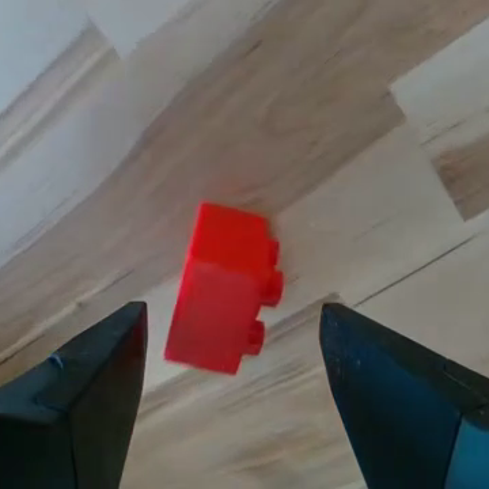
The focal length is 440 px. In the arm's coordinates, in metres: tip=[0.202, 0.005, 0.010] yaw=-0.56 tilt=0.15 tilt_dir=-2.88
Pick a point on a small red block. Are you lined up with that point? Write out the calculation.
Small red block: pixel (223, 288)
Going straight down, the gripper lands at: (241, 325)
Error right in the image: about -0.005 m
Error up in the image: about 0.012 m
Image right, in the arm's axes = (cos(yaw), sin(yaw)) = (cos(-0.56), sin(-0.56)) = (0.847, -0.531)
Image up, in the arm's axes = (-sin(yaw), cos(yaw)) = (0.531, 0.847)
Move = error right * image right + error up * image up = -0.005 * (0.847, -0.531) + 0.012 * (0.531, 0.847) = (0.002, 0.013) m
New position = tip + move = (0.202, 0.005) + (0.002, 0.013) = (0.204, 0.018) m
Length of the move = sqrt(0.002^2 + 0.013^2) = 0.013 m
Lined up (within 0.02 m)? 0.013 < 0.02, so yes
